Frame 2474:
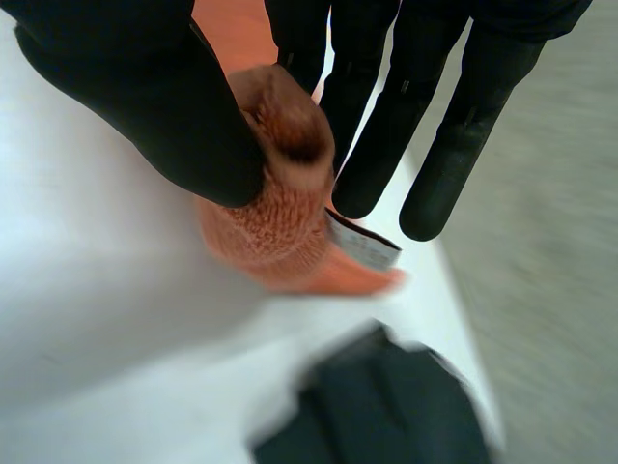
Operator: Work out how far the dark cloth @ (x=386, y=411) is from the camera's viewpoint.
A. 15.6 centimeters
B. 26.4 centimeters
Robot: B
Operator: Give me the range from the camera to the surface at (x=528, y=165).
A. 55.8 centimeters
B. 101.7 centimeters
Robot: A
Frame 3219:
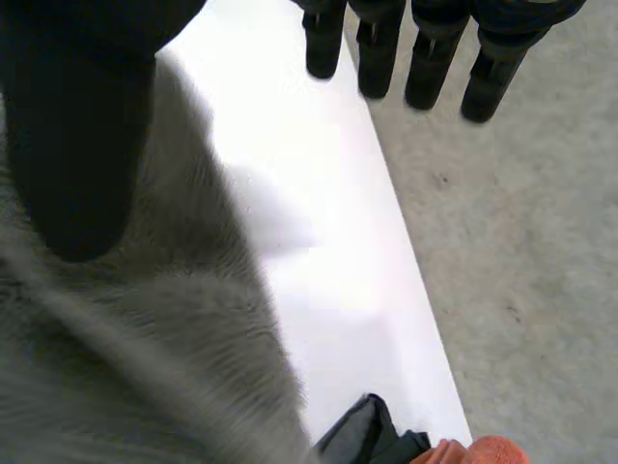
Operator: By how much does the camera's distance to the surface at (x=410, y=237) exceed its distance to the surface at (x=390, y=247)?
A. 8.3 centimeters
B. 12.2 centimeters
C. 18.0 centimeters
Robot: A
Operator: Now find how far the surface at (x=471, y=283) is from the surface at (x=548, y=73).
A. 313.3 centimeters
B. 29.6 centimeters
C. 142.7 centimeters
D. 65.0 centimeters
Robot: B
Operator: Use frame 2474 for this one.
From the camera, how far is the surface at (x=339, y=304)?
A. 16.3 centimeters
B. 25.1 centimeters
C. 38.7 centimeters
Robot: C
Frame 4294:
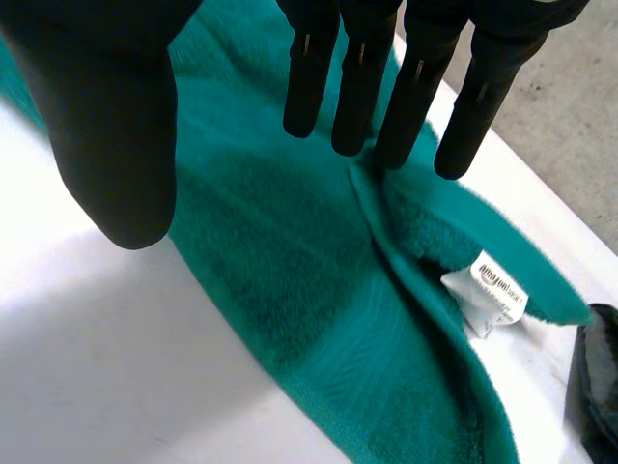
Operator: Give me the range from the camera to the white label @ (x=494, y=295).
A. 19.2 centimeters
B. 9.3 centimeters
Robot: A
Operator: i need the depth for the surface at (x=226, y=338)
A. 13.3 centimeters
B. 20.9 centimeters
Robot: A
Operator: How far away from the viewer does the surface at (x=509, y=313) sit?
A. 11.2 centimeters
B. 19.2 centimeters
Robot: B
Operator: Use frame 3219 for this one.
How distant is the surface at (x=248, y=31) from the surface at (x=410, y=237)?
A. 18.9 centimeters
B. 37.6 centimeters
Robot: B
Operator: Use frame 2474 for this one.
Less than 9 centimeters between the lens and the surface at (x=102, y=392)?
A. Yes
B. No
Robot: B
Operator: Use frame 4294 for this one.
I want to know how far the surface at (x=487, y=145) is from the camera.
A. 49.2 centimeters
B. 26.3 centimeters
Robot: A
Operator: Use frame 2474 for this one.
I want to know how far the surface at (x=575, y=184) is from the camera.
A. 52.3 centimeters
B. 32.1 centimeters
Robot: A
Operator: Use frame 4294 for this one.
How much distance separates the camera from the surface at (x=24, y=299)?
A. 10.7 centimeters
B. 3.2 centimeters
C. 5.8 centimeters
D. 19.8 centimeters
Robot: A
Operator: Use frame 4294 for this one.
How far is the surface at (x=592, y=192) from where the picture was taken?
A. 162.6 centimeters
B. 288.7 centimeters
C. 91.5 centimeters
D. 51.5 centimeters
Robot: D
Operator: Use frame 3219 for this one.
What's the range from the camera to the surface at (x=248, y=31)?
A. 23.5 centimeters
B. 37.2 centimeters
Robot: B
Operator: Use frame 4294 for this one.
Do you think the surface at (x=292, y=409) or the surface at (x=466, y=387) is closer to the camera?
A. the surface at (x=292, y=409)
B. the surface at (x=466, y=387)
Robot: A
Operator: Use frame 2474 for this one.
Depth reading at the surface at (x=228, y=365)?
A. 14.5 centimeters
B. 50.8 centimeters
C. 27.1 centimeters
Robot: C
